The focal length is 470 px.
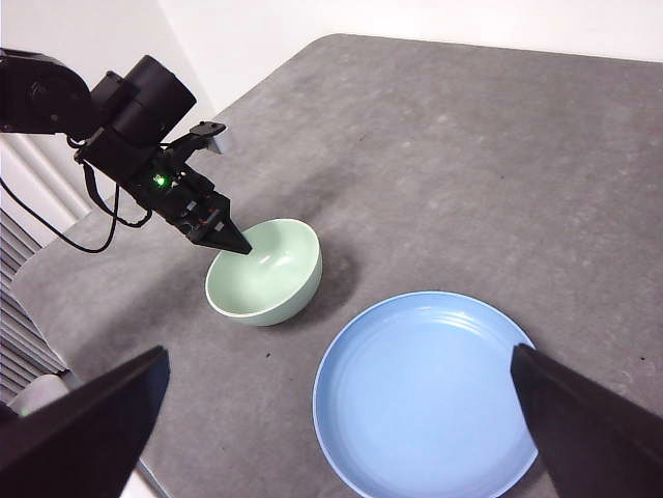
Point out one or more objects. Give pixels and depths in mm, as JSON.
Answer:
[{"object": "wide blue plate", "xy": [424, 394], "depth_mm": 415}, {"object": "pale green bowl", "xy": [264, 271], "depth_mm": 567}, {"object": "grey table", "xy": [467, 157], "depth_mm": 618}]

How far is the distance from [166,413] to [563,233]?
453 mm

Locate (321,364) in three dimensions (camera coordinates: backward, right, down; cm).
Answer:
(-44.2, -1.7, 11.1)

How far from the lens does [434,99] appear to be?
0.73 m

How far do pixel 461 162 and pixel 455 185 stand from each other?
4.5 cm

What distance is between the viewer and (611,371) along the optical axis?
390mm

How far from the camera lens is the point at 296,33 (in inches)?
42.01

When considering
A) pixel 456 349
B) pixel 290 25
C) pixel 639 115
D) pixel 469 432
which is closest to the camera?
pixel 469 432

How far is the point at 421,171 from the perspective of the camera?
62.4 centimetres

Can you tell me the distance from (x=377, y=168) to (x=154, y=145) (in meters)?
0.31

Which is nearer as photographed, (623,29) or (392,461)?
(392,461)

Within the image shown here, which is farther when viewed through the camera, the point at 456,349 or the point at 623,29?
the point at 623,29

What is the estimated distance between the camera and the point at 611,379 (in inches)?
15.20

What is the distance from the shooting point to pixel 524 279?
1.544 feet

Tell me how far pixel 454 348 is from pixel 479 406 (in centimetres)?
5.7

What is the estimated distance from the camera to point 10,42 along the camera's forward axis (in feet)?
3.65

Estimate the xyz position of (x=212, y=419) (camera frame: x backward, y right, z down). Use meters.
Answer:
(-0.461, -0.125, 0.169)

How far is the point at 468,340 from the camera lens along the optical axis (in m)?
0.44
